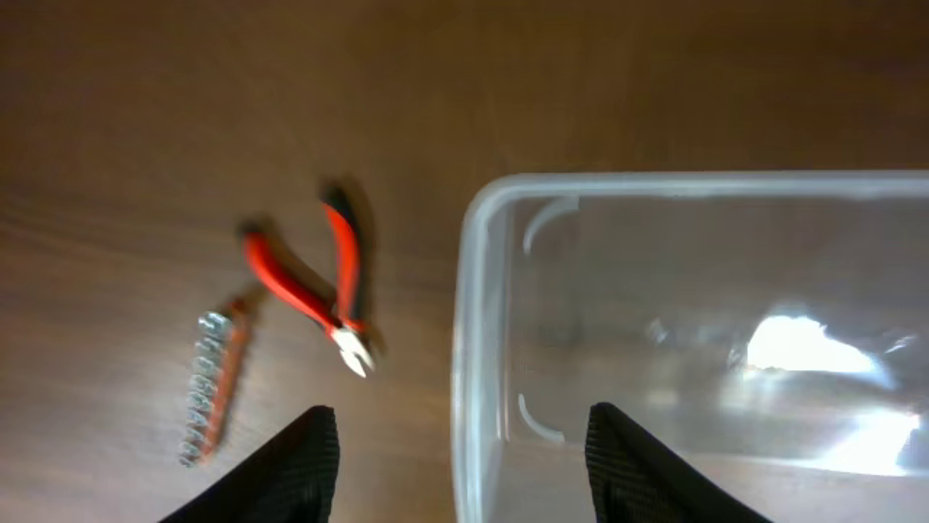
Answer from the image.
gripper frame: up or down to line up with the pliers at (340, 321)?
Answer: down
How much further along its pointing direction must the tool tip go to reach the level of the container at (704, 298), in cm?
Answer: 15.0 centimetres
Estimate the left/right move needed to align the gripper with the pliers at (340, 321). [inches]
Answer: 2.9 inches to the left
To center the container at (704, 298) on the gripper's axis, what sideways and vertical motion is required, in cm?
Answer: 13.0 centimetres to the right, then 5.7 centimetres down
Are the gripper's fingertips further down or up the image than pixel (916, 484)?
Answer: up
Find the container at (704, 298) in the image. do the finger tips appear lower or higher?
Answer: lower
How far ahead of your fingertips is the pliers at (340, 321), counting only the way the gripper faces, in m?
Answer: 0.164 metres
